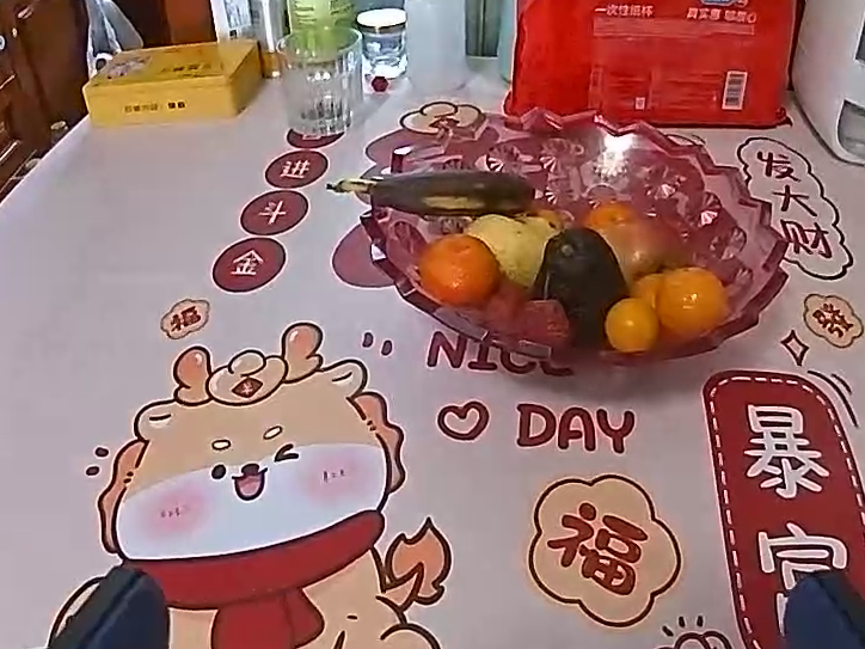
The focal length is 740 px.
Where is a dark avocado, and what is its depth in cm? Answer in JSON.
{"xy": [581, 276], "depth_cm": 40.8}
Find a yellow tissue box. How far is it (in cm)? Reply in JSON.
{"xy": [203, 77], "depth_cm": 68.0}
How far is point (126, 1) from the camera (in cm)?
185.6
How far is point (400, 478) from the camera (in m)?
0.41
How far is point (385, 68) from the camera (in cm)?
74.7
